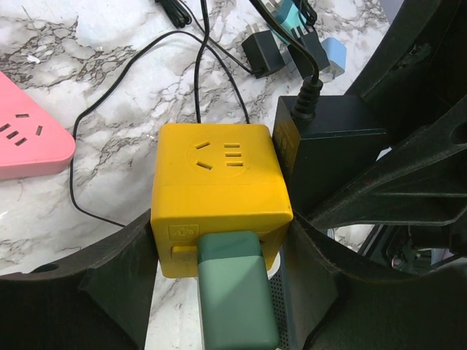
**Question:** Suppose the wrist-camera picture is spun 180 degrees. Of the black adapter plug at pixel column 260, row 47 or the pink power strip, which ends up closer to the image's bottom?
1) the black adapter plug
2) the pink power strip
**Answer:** 1)

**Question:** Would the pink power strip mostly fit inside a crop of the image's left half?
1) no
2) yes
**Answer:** 2)

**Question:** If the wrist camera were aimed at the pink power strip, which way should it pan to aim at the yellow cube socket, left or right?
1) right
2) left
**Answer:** 1)

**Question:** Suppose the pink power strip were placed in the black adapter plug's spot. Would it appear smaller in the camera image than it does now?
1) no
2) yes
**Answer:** 2)

